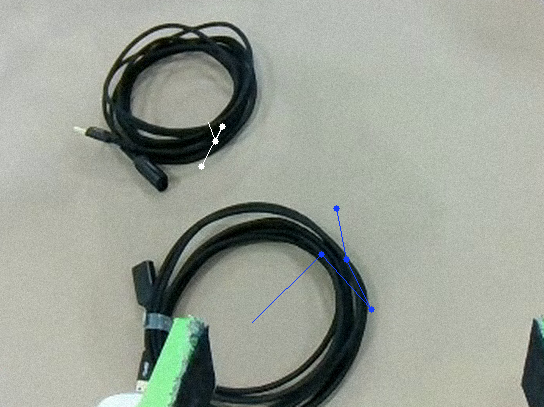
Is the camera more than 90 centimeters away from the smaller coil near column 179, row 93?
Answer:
nope
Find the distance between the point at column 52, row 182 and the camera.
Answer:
Looking through the camera, the point at column 52, row 182 is about 47.9 centimeters away.
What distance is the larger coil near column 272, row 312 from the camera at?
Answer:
The distance between the lens and the larger coil near column 272, row 312 is 39.3 centimeters.
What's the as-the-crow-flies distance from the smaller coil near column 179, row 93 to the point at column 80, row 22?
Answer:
A string stretched from the smaller coil near column 179, row 93 to the point at column 80, row 22 would measure 17.3 centimeters.
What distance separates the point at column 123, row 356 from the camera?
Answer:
In this image, the depth of the point at column 123, row 356 is roughly 39.8 centimeters.
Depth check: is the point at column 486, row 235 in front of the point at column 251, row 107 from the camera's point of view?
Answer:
yep
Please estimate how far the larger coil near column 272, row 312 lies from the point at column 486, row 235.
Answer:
The 3D distance between the larger coil near column 272, row 312 and the point at column 486, row 235 comes to 16.3 centimeters.
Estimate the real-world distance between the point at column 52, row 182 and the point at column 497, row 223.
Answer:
The point at column 52, row 182 and the point at column 497, row 223 sit about 36.9 centimeters from each other.
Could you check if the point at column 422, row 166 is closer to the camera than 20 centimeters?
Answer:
nope
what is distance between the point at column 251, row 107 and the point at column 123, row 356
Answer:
The point at column 251, row 107 and the point at column 123, row 356 are 22.3 centimeters apart.
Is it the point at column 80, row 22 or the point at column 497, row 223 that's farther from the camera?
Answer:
From the camera's viewpoint, the farther of the point at column 80, row 22 and the point at column 497, row 223 is the point at column 80, row 22.
